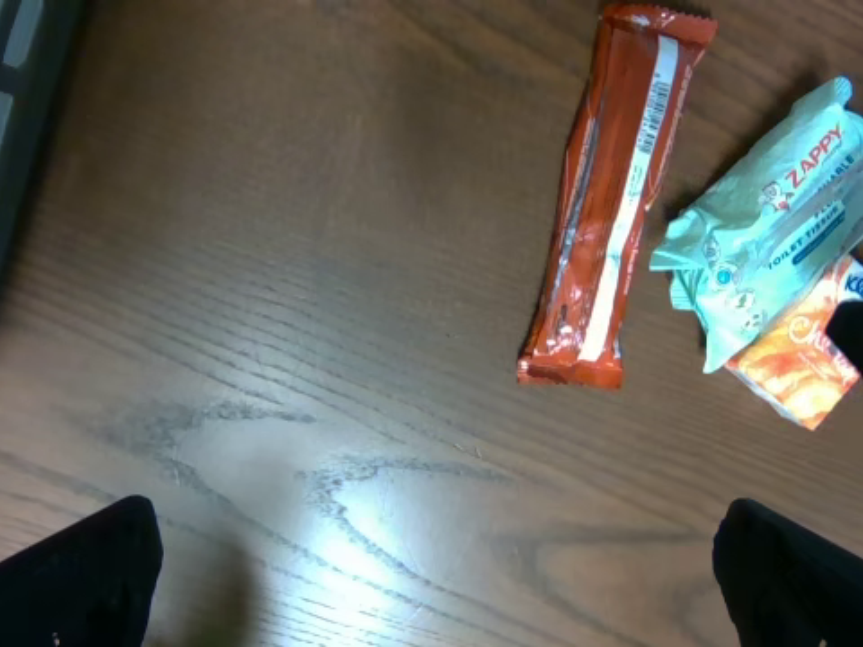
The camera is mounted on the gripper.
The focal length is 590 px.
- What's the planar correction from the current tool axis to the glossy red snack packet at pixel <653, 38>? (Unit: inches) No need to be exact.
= right by 4; up by 3
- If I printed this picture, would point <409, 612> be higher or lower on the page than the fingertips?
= lower
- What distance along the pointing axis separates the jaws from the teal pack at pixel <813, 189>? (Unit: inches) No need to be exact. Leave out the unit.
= 7
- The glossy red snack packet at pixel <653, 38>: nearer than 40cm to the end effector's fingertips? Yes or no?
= yes
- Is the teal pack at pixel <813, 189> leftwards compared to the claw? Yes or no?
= no
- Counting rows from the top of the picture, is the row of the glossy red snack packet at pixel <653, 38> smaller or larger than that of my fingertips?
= smaller
